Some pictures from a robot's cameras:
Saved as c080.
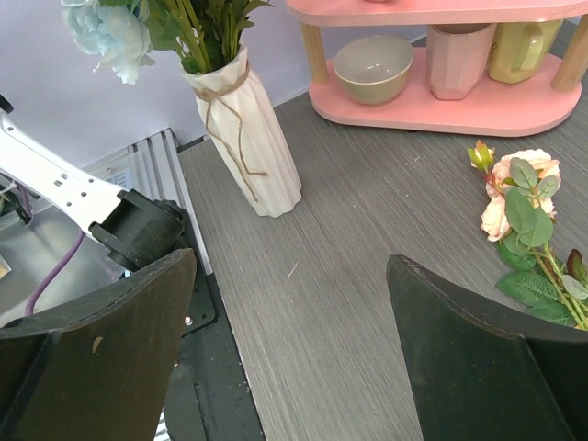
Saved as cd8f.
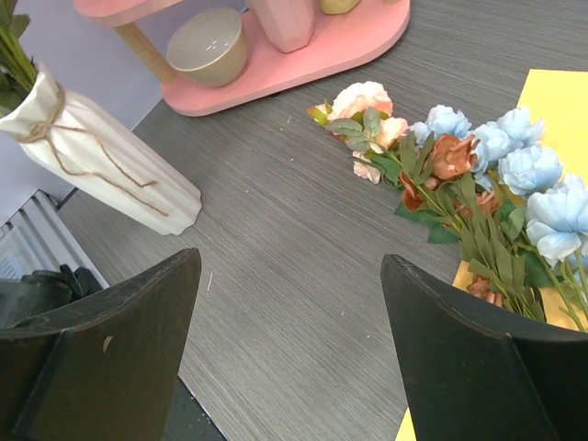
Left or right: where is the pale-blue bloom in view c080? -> left
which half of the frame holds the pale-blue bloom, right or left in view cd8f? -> right
